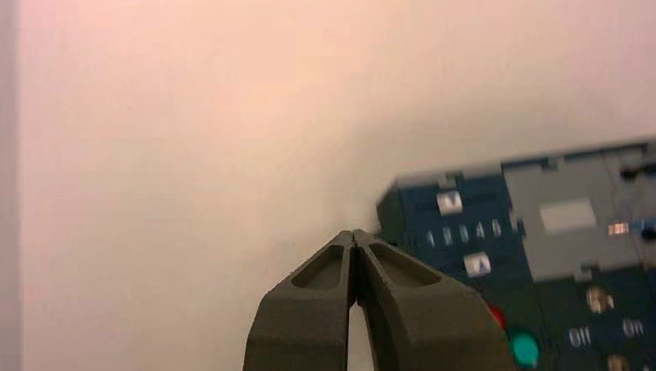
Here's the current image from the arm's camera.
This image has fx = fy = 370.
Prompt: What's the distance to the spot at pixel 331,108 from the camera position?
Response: 0.488 m

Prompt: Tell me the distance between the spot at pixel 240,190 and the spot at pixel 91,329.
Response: 0.219 m

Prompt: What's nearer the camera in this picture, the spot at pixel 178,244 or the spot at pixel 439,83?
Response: the spot at pixel 178,244

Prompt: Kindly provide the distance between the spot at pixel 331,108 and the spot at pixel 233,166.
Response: 0.149 m

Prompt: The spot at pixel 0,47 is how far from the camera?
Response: 0.436 m

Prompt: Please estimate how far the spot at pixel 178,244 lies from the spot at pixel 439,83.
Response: 0.394 m

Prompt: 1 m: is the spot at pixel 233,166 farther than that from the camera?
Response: no

